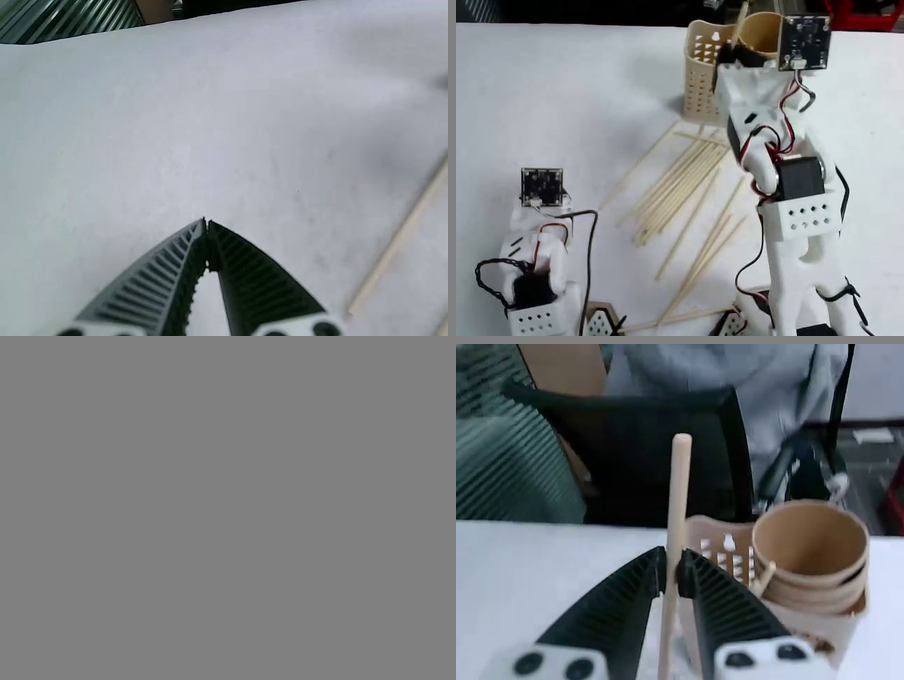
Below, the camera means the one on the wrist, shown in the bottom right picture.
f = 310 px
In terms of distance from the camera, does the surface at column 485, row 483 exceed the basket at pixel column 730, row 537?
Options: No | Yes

Yes

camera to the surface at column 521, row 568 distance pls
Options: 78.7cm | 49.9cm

49.9cm

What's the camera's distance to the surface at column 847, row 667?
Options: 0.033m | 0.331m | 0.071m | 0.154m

0.331m

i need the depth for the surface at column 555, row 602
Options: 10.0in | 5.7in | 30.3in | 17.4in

17.4in

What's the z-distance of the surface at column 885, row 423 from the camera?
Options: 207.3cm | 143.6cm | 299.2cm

207.3cm

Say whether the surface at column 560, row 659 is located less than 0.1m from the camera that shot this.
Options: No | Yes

Yes

